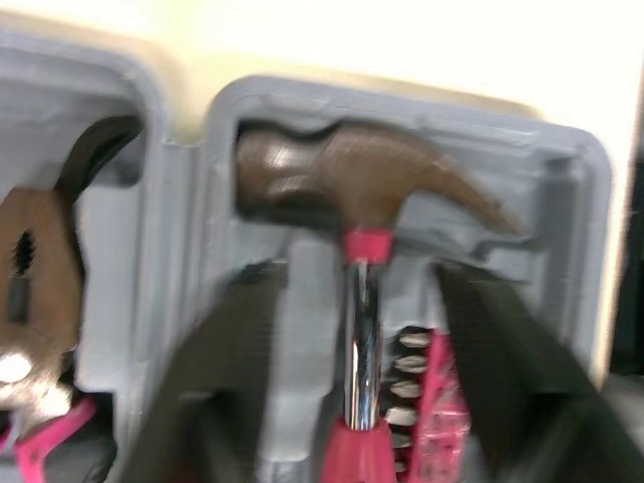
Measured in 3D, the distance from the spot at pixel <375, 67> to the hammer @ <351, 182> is 1.6 in.
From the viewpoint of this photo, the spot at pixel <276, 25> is 4.6 in away.
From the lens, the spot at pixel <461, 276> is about 3.3 in away.
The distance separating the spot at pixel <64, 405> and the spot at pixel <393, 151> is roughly 4.3 in.
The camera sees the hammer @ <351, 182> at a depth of 4.2 in.
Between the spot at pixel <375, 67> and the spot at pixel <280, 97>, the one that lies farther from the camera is the spot at pixel <375, 67>.
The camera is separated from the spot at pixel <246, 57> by 4.5 in.
